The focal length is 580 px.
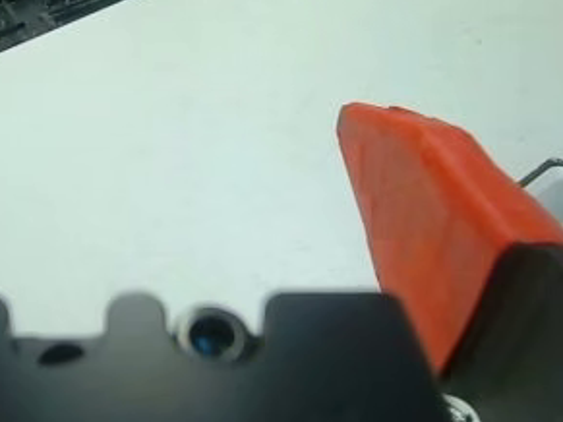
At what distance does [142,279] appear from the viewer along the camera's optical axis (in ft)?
0.962

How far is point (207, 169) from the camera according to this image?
0.367 meters

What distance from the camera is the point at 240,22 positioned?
565mm

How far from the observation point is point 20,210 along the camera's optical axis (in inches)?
13.83

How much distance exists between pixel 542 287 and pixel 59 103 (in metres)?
0.454

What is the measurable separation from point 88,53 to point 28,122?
14.1 centimetres

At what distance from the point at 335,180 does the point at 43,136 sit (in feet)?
0.756

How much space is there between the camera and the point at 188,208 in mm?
337

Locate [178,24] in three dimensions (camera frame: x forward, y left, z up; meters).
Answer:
(0.586, 0.103, 0.194)

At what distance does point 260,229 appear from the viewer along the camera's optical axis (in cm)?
31.9

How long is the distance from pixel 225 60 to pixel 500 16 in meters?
0.214

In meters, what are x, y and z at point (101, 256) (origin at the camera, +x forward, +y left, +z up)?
(0.310, 0.097, -0.026)

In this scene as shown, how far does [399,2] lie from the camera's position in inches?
21.65

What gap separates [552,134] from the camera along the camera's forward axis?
0.364m

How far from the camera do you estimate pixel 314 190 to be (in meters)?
0.342

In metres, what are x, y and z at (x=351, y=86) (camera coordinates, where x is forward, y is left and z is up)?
(0.436, -0.049, 0.090)

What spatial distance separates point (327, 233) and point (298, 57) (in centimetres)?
21.8
